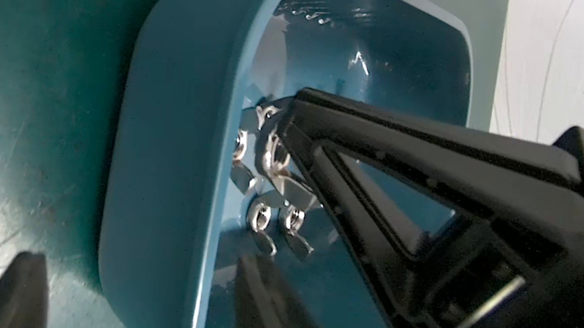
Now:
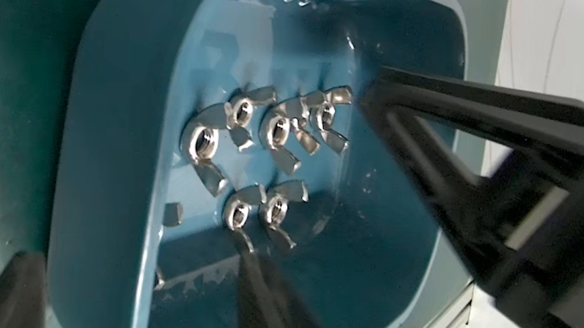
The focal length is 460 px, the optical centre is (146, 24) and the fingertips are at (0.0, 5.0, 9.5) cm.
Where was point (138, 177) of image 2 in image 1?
[199, 168]
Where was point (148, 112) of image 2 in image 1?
[212, 107]
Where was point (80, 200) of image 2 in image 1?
[133, 187]
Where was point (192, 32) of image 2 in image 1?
[251, 35]
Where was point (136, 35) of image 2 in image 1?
[197, 32]
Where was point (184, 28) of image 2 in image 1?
[246, 31]
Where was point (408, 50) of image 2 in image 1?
[416, 69]
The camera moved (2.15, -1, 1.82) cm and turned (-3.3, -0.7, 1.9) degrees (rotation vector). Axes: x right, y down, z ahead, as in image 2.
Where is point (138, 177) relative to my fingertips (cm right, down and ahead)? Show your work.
In image 1: (199, 168)
Lens distortion: small
With the camera's turn undone = (199, 168) rotated by (3.3, 0.7, -1.9) degrees = (208, 138)
Shift in x = 208 - 138 = 70 px
Pixels from centre = 208 - 146 = 62 px
Depth = (focal length * move right - pixels from centre * move ahead) / shift = (460 * 2.15 - 62 * 1.82) / 70 = (989 - 112.84) / 70 = 876.16 / 70 = 12.5 cm
Right of the camera ~ -0.2 cm
Down from the camera ~ 3.9 cm
From the fingertips = (right, down, depth) - fingertips = (-0.2, 3.9, 12.5) - (0.0, 5.0, 9.5) = (-0.2, -1.1, 3.0) cm
If I closed now, would that point be between the fingertips? no
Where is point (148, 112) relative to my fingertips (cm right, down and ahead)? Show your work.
In image 1: (212, 107)
Lens distortion: small
With the camera's turn undone = (212, 107) rotated by (3.3, 0.7, -1.9) degrees = (219, 78)
Shift in x = 219 - 148 = 71 px
Pixels from centre = 219 - 146 = 73 px
Depth = (focal length * move right - pixels from centre * move ahead) / shift = (460 * 2.15 - 73 * 1.82) / 71 = (989 - 132.86) / 71 = 856.14 / 71 = 12.1 cm
Right of the camera = (x - centre x) * depth / focal length = (148 - 146) * 12.1 / 460 = 0.1 cm
Down from the camera = (y - centre y) * depth / focal length = (112 - 24) * 12.1 / 460 = 2.3 cm
From the fingertips = (right, down, depth) - fingertips = (0.1, 2.3, 12.1) - (0.0, 5.0, 9.5) = (0.1, -2.7, 2.6) cm
If I closed now, would that point be between the fingertips? no
